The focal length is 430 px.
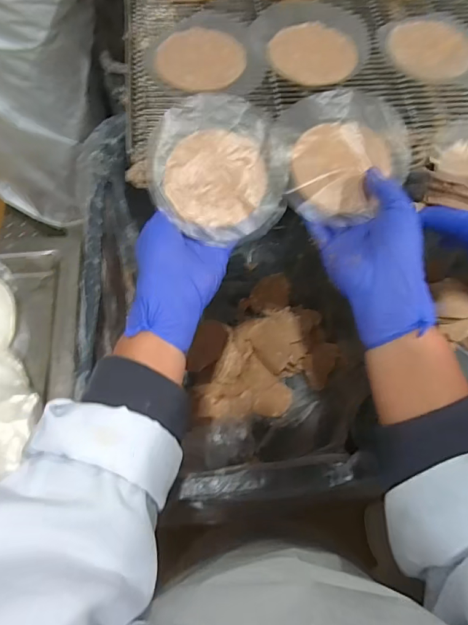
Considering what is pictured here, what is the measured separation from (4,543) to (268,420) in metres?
0.497

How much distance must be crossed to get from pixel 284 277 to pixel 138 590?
563mm

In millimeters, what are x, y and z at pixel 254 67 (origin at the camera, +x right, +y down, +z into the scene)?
(20, -242, 405)

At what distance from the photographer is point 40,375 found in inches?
19.63

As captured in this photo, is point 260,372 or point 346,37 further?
point 260,372

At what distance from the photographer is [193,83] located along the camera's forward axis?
0.395m

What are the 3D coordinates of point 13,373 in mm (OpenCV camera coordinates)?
(-235, 64, 465)

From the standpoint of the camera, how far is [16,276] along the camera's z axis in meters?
0.539

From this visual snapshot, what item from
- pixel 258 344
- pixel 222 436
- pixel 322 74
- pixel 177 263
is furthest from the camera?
pixel 258 344

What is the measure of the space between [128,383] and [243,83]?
0.973ft

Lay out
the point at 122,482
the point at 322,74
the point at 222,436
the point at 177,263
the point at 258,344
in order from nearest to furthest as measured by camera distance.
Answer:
the point at 122,482 → the point at 177,263 → the point at 322,74 → the point at 222,436 → the point at 258,344

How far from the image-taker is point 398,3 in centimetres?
45.8

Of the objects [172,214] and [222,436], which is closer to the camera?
[172,214]

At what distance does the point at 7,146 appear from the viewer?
31.26 inches

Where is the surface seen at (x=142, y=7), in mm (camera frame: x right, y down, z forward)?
(-100, -332, 437)

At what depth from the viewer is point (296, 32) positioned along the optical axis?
1.376ft

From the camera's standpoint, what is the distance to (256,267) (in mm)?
791

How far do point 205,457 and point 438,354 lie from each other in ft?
1.143

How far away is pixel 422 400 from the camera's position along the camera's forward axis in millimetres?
300

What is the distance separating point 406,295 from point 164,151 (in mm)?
227

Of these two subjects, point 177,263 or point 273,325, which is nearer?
point 177,263

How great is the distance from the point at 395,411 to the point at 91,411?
8.21 inches

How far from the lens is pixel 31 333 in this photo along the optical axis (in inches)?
20.21
